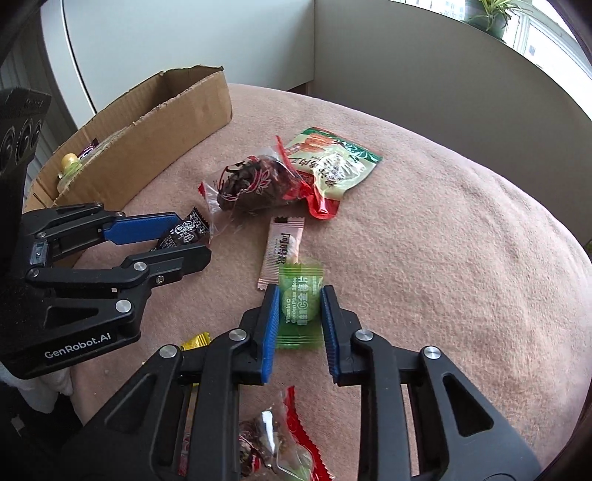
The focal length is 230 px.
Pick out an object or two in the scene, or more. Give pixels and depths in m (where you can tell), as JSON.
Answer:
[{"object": "pale pink sachet", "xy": [283, 248], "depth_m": 0.139}, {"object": "yellow wrapper", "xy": [196, 340], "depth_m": 0.109}, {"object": "green plum-slice packet", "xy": [299, 307], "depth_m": 0.116}, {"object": "pink blanket", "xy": [444, 259], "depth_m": 0.131}, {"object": "red-trimmed clear bag", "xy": [273, 444]}]

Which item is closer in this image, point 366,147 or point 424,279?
point 424,279

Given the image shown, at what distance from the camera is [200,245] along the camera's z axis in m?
0.126

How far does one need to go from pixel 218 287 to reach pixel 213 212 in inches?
1.96

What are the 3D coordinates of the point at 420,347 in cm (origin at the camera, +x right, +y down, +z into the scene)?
(7.1, 6.5, 10.5)

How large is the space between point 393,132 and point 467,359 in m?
0.215

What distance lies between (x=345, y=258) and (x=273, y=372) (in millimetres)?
79

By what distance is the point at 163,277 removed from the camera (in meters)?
0.102

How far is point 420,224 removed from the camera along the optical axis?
0.146 m

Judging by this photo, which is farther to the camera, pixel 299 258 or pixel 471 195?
pixel 471 195

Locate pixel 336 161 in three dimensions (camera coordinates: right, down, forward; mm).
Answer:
(30, -56, 168)

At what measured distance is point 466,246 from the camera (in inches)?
5.28

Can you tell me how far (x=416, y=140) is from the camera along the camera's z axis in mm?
201

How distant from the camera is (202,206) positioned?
0.545 feet

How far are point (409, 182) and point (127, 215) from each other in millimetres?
250

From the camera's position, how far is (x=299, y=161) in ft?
0.540

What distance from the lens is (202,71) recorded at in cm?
19.8

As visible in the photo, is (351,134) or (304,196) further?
(351,134)
